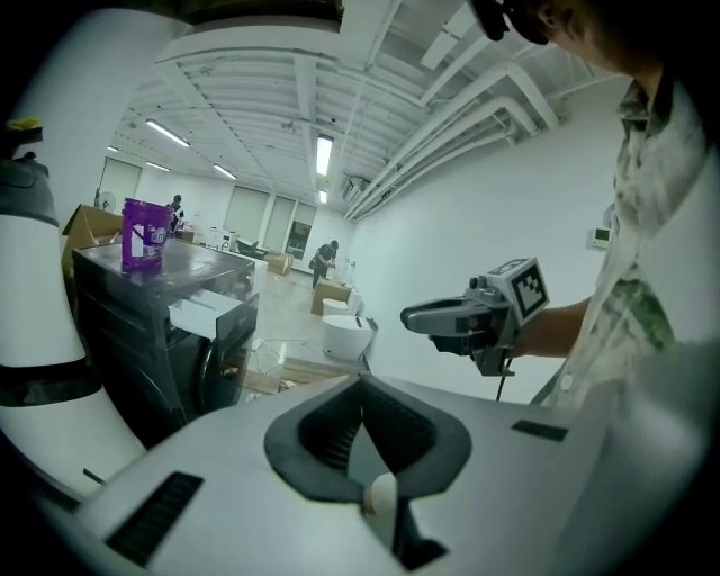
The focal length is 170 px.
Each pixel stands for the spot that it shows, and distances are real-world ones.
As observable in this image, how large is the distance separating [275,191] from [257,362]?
5.051 metres

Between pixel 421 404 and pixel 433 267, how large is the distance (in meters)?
1.659

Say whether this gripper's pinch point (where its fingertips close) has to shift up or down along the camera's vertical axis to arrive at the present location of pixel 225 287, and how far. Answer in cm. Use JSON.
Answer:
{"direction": "up", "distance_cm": 6.3}

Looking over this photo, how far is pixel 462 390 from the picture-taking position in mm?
931

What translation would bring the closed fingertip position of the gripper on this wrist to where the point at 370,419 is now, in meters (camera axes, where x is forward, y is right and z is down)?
(-0.015, -0.001, 0.031)

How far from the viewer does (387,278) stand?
2474mm

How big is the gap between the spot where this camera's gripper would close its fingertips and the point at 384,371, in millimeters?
2006

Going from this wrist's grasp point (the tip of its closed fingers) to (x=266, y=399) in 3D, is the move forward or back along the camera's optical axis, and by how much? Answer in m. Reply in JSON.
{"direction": "back", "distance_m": 0.039}

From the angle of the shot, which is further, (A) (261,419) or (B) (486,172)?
(B) (486,172)

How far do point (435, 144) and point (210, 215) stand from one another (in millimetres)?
6472

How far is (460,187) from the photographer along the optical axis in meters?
1.347

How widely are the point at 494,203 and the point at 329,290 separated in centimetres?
276.5

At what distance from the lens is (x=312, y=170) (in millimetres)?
3069

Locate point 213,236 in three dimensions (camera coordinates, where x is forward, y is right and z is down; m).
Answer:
(4.337, -4.729, -1.722)

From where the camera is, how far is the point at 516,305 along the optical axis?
150mm

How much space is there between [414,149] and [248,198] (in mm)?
5262

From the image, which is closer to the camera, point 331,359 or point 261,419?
point 261,419

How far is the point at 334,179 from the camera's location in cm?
349.2

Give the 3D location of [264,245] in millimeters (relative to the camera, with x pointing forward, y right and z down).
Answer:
(4891, -3012, -1408)

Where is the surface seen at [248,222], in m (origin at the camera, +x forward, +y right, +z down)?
(4.593, -3.533, -2.152)

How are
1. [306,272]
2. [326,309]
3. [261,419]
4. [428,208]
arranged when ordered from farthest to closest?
[306,272] > [326,309] > [428,208] > [261,419]

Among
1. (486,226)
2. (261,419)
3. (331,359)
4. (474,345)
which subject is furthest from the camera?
(331,359)

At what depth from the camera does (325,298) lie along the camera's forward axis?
318.6 centimetres

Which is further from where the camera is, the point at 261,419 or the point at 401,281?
the point at 401,281

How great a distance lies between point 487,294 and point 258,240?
590.1 centimetres

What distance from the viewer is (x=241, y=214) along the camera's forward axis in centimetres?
449.3

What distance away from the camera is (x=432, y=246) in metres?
1.634
